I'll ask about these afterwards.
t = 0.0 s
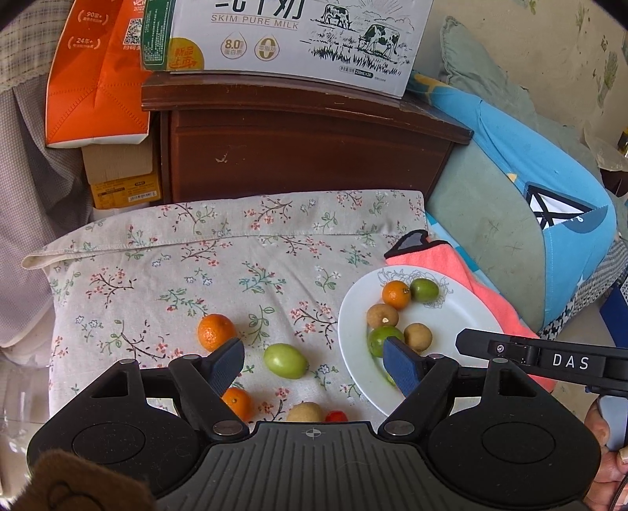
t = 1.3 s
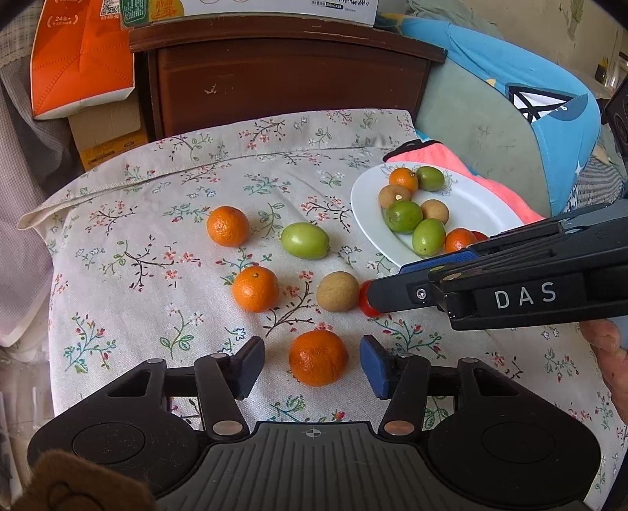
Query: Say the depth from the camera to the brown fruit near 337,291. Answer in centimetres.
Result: Approx. 18.2 cm
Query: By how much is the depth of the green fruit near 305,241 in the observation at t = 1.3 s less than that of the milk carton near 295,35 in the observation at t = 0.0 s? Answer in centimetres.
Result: 6.1 cm
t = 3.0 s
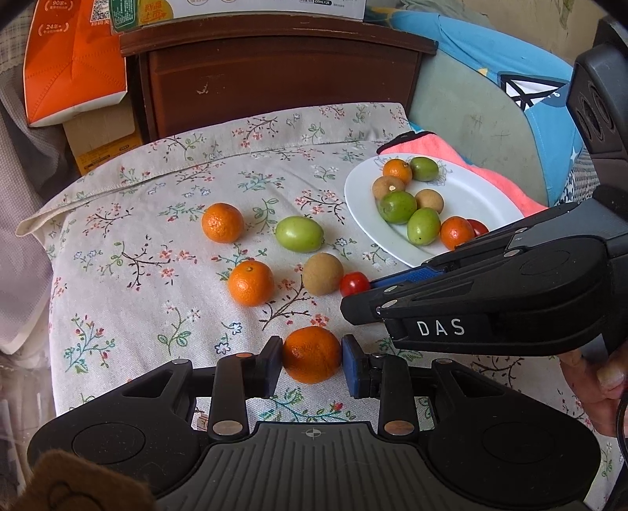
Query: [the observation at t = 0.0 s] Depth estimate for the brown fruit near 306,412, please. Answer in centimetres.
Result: Approx. 19.3 cm
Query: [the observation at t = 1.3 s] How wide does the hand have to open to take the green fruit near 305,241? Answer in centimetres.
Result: Approx. 3.7 cm
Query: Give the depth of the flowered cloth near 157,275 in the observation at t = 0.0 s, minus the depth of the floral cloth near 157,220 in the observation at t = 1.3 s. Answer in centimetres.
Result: 4.1 cm
